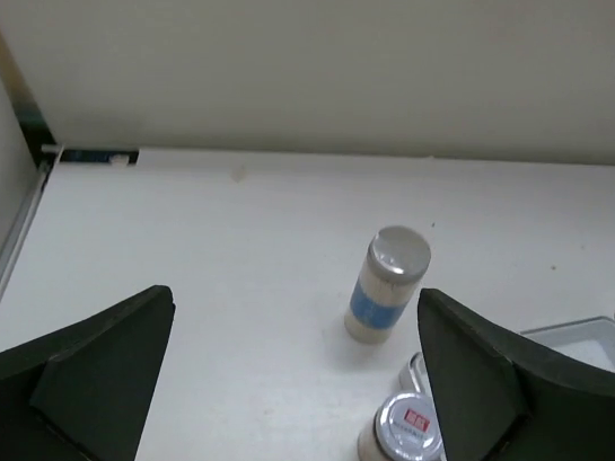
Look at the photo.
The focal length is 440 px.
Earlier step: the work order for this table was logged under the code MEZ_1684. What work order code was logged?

MEZ_1684

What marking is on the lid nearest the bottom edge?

It has a small red label with pale characters on it.

What's the camera's distance to the spot at pixel (561, 387)? Use millimetres.

65 mm

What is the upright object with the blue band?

A jar with a silvery lid

Depth-wise, the tall jar at pixel (384, 285) or the spot at pixel (323, 2): which comes first?

the tall jar at pixel (384, 285)

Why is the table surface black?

The table surface isn't black; it is white.

quick check: the spot at pixel (143, 324) or the spot at pixel (268, 186) closer to cam?

the spot at pixel (143, 324)

